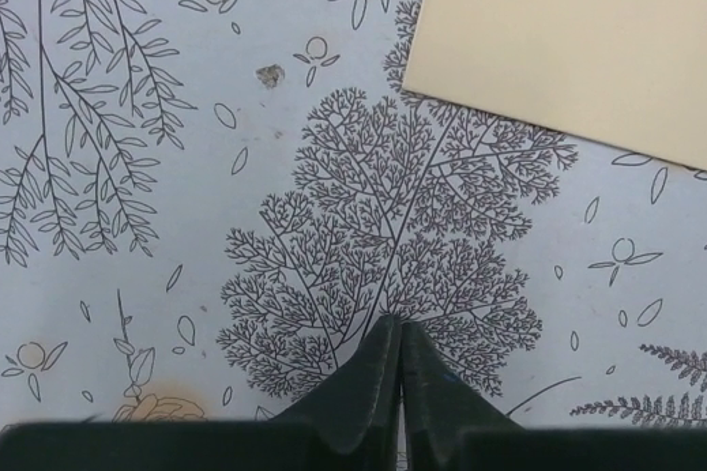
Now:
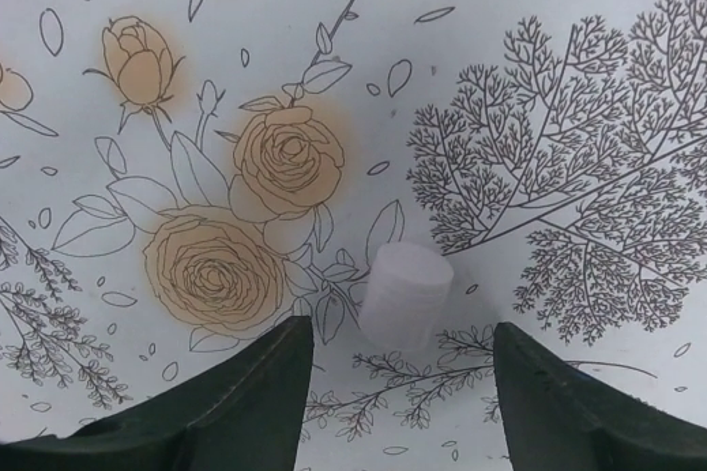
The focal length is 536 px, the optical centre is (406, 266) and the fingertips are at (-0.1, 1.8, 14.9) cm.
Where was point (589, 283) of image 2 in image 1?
[447, 353]
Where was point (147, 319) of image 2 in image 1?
out of view
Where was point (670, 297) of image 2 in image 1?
[518, 312]
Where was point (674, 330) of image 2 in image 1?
[549, 331]
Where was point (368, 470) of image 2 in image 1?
out of view
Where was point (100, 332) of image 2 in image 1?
out of view
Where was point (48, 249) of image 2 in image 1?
out of view
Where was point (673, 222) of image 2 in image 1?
[457, 264]
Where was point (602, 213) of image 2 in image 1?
[401, 300]
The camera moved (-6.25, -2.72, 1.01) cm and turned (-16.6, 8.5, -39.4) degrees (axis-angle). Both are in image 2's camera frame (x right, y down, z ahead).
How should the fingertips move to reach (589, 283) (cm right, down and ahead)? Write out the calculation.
In image 1: (447, 353)
Lens distortion: small
Without the rotation = (447, 353) rotated by (16.6, -8.5, 39.4) degrees = (360, 188)
Parallax in x = 360 − 589 = -229 px
Pixels from centre = 360 − 406 = -46 px
Depth = (focal length × move right − pixels from centre × move ahead) / parallax = (536 × (-6.25) − (-46) × 1.01) / (-229) = (-3350 − (-46.46)) / (-229) = -3303.54 / (-229) = 14.4 cm
Right of the camera = (x − centre x) × depth / focal length = (589 − 406) × 14.4 / 536 = 4.9 cm
Down from the camera = (y − centre y) × depth / focal length = (283 − 266) × 14.4 / 536 = 0.5 cm
From the fingertips = (right, down, depth) − fingertips = (4.9, 0.5, 14.4) − (-0.1, 1.8, 14.9) = (5.0, -1.3, -0.5) cm
Between the fingers? no
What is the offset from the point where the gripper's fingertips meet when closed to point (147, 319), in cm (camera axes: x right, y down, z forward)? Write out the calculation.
In image 1: out of view, so can't triangulate
Estimated depth ≈ 15.5 cm
Right of the camera = (x − centre x) × depth / focal length = (147 − 406) × 15.5 / 536 = -7.5 cm
Down from the camera = (y − centre y) × depth / focal length = (319 − 266) × 15.5 / 536 = 1.5 cm
From the fingertips = (right, down, depth) − fingertips = (-7.5, 1.5, 15.5) − (-0.1, 1.8, 14.9) = (-7.4, -0.3, 0.6) cm
Between the fingers? no
